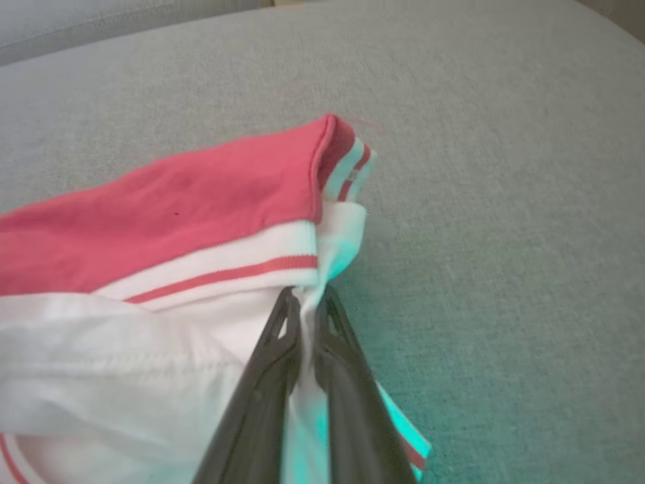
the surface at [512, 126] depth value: 20.5cm
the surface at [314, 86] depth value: 23.0cm
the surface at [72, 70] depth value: 26.5cm
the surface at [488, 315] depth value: 14.1cm
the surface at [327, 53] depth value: 25.5cm
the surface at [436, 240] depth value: 16.1cm
